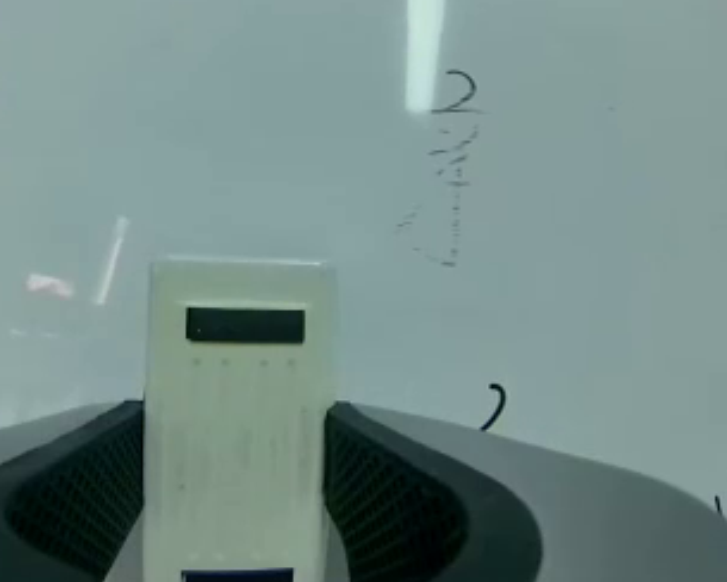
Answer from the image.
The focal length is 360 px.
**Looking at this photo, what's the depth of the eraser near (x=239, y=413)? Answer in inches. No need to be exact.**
approx. 3 in

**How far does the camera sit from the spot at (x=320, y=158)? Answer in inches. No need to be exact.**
approx. 5 in

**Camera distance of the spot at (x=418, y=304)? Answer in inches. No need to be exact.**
approx. 5 in

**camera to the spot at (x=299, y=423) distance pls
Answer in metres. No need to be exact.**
approx. 0.10 m

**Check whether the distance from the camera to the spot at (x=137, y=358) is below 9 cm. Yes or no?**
no

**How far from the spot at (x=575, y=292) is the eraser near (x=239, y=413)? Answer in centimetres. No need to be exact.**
approx. 11 cm

